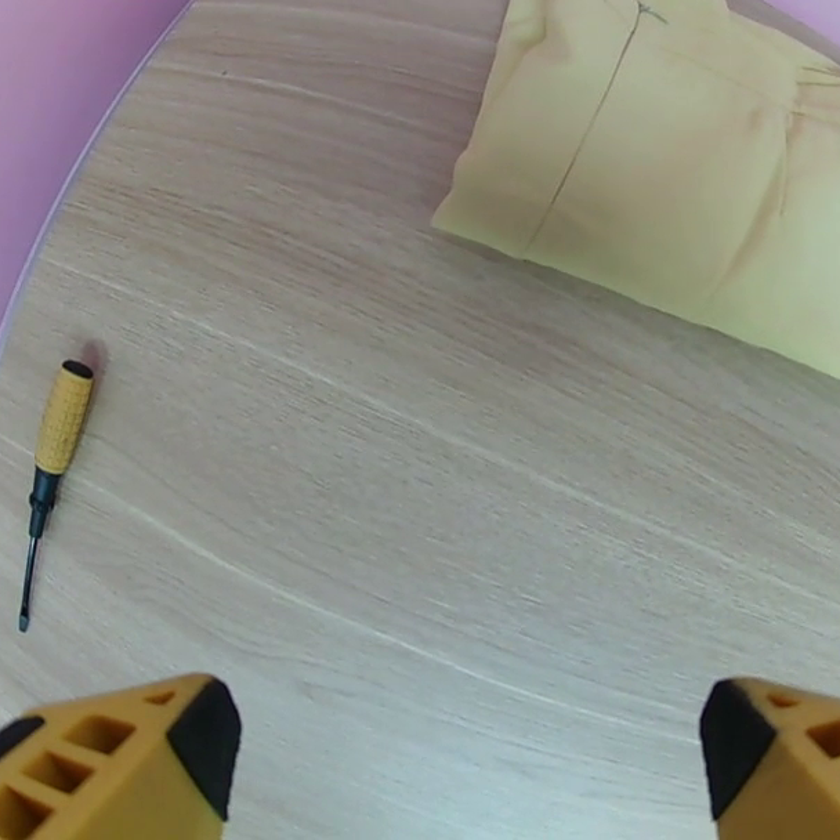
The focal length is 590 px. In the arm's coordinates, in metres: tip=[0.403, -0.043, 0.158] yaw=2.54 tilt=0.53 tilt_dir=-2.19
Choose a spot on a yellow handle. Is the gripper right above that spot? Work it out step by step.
Yellow handle: at (64, 417)
Where the gripper would land: (464, 563)
Error right in the picture ≈ -0.192 m
Error up in the picture ≈ 0.061 m
Picture right, in the arm's axes = (cos(yaw), sin(yaw)) = (cos(2.54), sin(2.54)) = (-0.824, 0.566)
Picture up, in the arm's axes = (-sin(yaw), cos(yaw)) = (-0.566, -0.824)
Move = error right · picture right + error up · picture up = -0.192 · (-0.824, 0.566) + 0.061 · (-0.566, -0.824) = (0.124, -0.159) m
Target = tip + move = (0.403, -0.043) + (0.124, -0.159) = (0.527, -0.202) m
Length of the move = √(0.124² + (-0.159)²) = 0.202 m
Lined up (within 0.02 m)? 0.202 ≥ 0.02, so no
